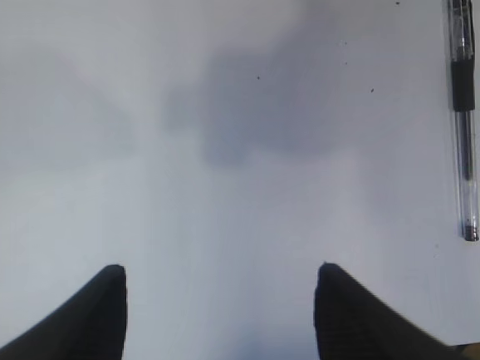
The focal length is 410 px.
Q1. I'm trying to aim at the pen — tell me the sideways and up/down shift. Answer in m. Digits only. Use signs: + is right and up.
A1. 0.145, 0.043

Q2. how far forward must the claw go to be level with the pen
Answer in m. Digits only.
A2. 0.153

